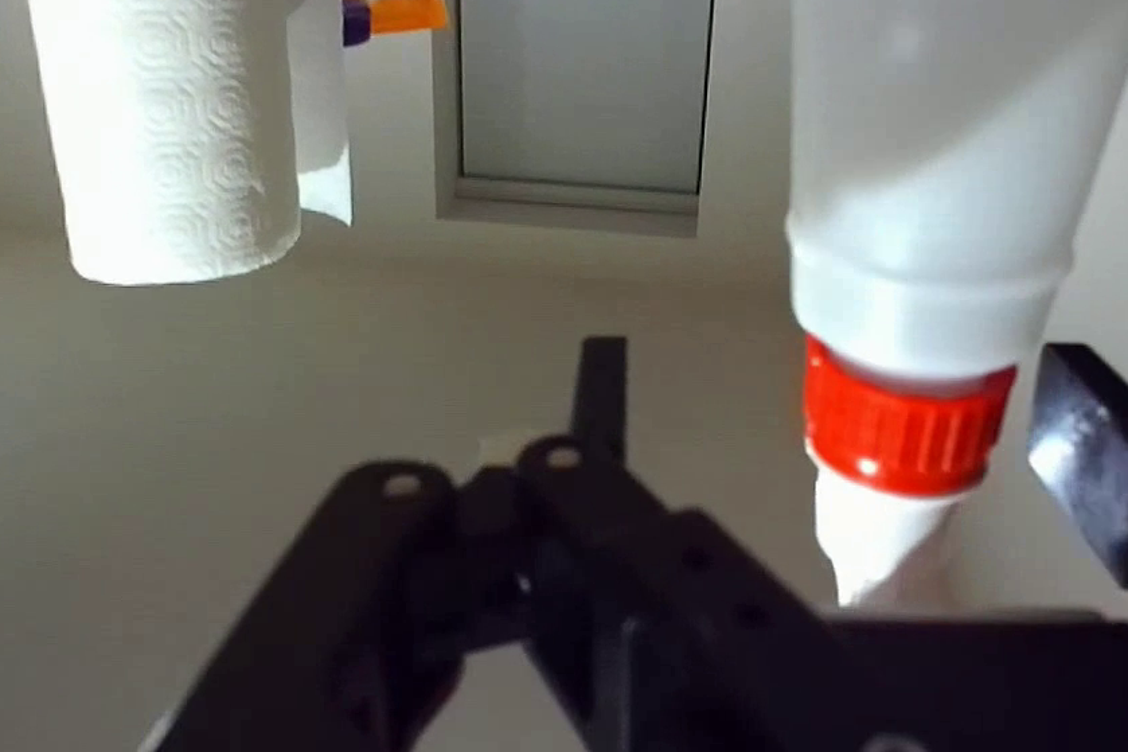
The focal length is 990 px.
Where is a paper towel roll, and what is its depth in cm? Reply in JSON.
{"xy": [155, 38], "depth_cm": 52.8}
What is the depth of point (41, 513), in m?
3.126
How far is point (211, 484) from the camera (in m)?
3.313
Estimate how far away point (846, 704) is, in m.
0.074
